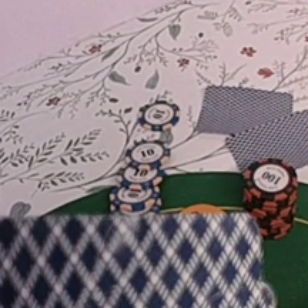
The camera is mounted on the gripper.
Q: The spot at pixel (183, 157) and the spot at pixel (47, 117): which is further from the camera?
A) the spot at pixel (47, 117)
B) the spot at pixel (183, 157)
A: A
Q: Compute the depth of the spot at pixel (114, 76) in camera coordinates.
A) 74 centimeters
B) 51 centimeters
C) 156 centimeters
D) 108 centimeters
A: B
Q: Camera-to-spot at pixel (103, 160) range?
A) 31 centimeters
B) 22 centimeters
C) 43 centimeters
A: C
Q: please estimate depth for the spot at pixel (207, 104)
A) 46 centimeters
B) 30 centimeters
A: A
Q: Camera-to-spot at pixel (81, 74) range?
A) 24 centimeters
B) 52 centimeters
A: B
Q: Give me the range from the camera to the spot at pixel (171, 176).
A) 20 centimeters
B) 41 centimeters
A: B
